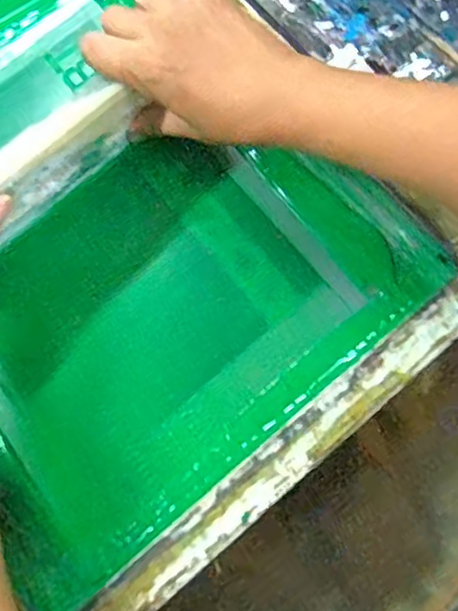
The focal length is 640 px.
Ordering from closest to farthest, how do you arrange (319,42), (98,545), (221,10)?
(221,10)
(98,545)
(319,42)

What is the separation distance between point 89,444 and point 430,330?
247mm

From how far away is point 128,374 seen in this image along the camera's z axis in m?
0.482

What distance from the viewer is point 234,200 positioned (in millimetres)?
490

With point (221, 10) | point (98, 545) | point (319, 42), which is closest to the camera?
point (221, 10)

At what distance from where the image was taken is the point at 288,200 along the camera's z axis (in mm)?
490

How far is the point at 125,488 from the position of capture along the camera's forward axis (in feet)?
1.514

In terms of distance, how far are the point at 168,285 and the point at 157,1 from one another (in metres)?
0.205

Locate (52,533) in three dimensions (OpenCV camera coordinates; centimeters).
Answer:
(-11.8, 14.9, 45.6)

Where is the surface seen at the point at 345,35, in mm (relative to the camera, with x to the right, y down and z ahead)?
(98, -227, 515)

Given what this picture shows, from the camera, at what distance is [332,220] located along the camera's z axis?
19.08 inches

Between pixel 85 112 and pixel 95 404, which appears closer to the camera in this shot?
pixel 85 112

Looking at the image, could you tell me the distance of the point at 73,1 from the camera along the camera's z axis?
0.537 meters

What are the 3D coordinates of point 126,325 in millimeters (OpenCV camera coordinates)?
(-76, 14, 488)

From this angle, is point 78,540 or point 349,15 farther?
point 349,15

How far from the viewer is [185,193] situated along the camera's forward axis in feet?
1.614

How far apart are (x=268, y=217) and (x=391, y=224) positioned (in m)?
0.093

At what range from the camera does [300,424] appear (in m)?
0.424

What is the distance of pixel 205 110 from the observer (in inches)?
15.23

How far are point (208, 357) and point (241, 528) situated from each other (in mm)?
120

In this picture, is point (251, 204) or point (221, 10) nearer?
point (221, 10)

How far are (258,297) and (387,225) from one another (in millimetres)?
111

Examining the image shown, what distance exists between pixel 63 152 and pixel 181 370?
0.177 meters
